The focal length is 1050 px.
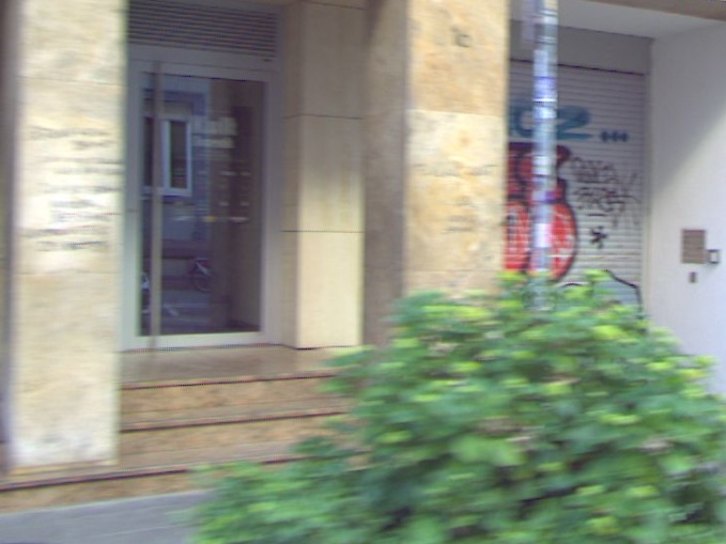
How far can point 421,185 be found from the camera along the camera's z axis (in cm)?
621

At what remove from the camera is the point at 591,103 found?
29.2ft

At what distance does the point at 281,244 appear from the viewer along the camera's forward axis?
25.9 ft

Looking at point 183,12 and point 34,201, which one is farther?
point 183,12

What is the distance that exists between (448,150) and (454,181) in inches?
7.2

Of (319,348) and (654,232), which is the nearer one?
(319,348)

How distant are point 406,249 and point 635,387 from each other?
362 cm

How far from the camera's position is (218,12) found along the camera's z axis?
7799 millimetres

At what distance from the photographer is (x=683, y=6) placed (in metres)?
8.02

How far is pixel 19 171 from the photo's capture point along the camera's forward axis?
5.33 metres

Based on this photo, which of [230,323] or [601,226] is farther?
[601,226]

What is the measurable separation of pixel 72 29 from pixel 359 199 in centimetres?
200

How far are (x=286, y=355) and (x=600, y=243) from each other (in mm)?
2995

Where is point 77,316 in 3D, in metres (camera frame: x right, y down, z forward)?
(-1.40, 0.21, 5.47)

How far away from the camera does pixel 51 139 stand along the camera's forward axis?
539 centimetres

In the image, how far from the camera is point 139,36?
7555 millimetres

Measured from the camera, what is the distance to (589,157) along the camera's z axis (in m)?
8.93

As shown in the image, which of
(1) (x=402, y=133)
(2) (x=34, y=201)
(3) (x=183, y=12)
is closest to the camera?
(2) (x=34, y=201)

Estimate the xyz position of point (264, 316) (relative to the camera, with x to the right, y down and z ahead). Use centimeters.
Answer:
(-72, 32, 808)

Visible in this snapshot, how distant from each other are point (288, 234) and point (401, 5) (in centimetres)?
229

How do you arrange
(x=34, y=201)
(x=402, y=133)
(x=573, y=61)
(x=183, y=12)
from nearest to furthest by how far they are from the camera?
(x=34, y=201), (x=402, y=133), (x=183, y=12), (x=573, y=61)

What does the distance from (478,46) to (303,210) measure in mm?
2021

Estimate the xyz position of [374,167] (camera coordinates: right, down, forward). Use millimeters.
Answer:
(82, -611, 6397)
